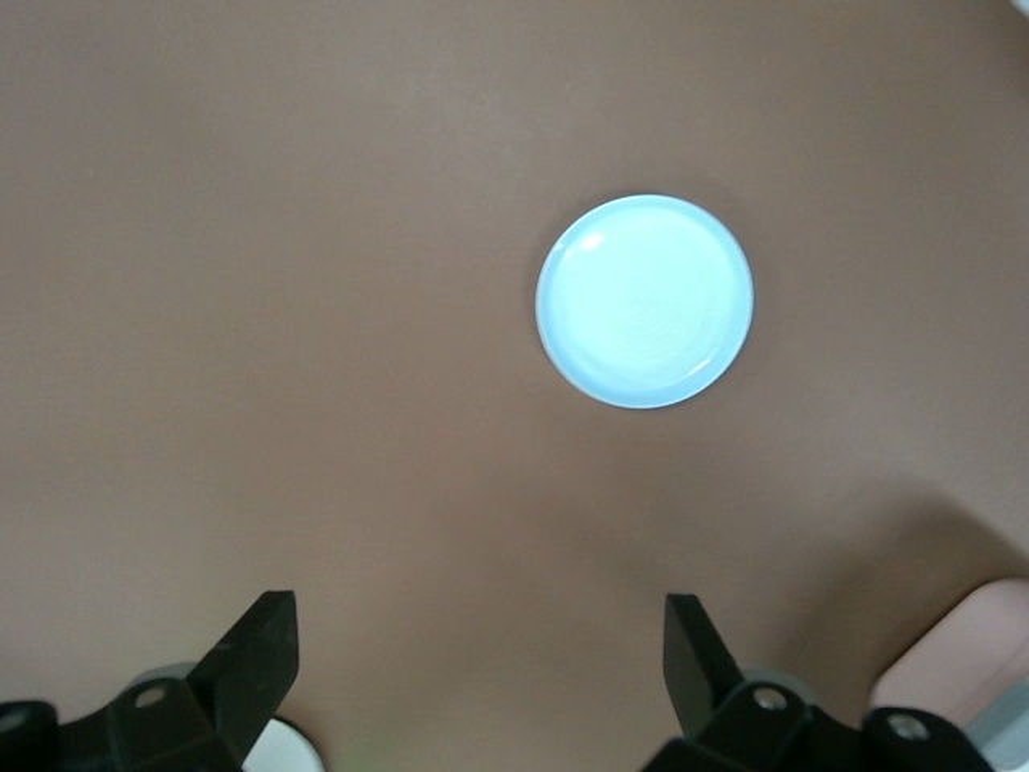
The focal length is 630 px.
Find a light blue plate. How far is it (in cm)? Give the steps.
Position in the image: (645, 293)
Edges: (537, 301), (753, 301)
Size in the image = 753 - 537 = 216 px
True size ≈ 18.8 cm
Depth = focal length * true size / size in the image = 630 * 18.8 / 216 = 54.8 cm
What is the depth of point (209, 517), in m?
0.649
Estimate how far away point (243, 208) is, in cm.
59.1
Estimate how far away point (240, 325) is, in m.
0.610
